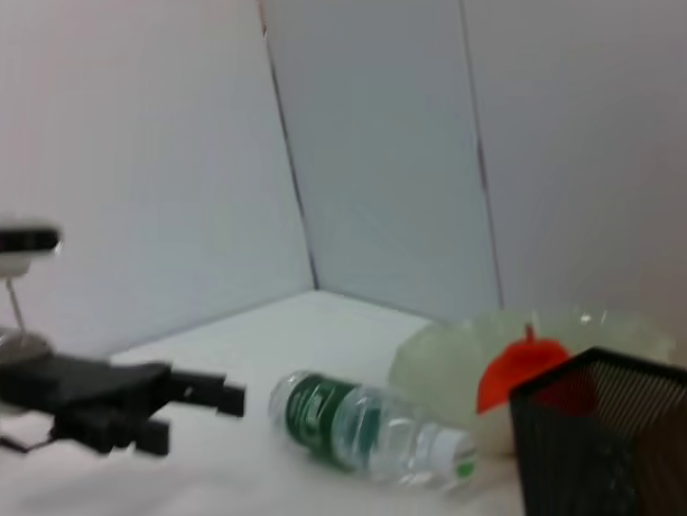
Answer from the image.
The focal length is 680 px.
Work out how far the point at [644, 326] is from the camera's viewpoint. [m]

I'd estimate 0.53 meters.

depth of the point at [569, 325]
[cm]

Close to 59 centimeters.

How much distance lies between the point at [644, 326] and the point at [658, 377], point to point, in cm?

They're about 20 centimeters apart.

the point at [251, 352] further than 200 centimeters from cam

no

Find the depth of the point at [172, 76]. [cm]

It's about 89 centimeters away.

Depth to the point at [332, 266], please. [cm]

Roughly 98 centimeters.

